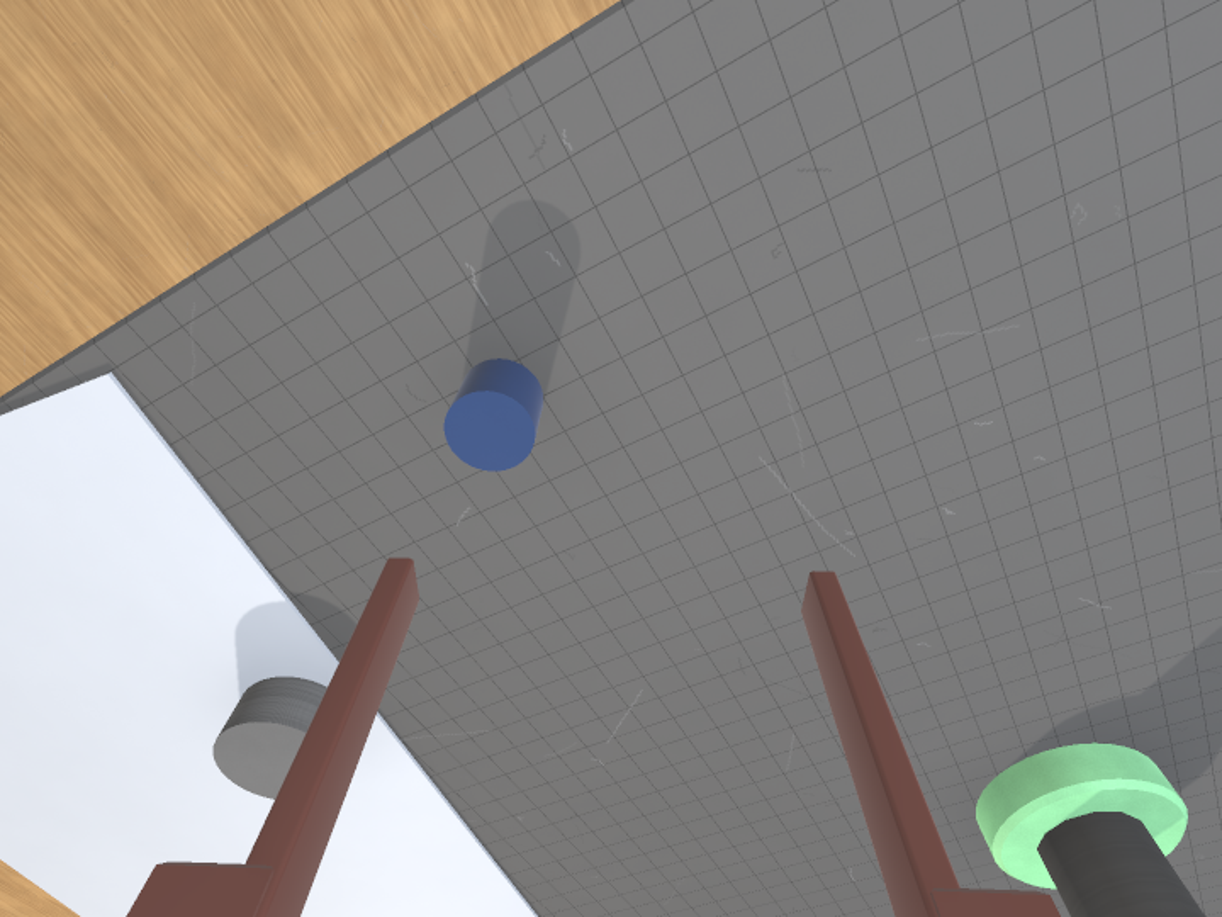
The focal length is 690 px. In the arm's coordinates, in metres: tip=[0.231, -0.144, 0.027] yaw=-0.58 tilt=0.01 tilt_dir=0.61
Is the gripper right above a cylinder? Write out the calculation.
Cylinder: at (494, 415)
Where the gripper would land: (615, 389)
Offset right in the picture ≈ -0.039 m
Offset up in the picture ≈ 0.002 m
Picture right, in the arm's axes = (cos(yaw), sin(yaw)) = (cos(-0.58), sin(-0.58)) = (0.836, -0.548)
Picture up, in the arm's axes = (-sin(yaw), cos(yaw)) = (0.548, 0.836)
Move = offset right · picture right + offset up · picture up = -0.039 · (0.836, -0.548) + 0.002 · (0.548, 0.836) = (-0.032, 0.023) m
Target = tip + move = (0.231, -0.144) + (-0.032, 0.023) = (0.199, -0.121) m
Length of the move = √((-0.032)² + 0.023²) = 0.039 m
Lined up (within 0.02 m)? 0.039 ≥ 0.02, so no
